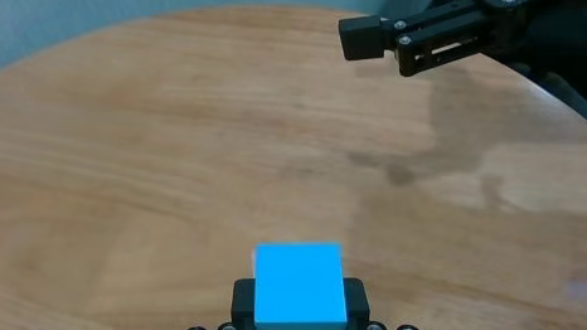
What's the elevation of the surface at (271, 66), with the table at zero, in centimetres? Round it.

~0 centimeters

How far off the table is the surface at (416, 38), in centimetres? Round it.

~13 centimeters

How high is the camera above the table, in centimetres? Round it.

~26 centimeters

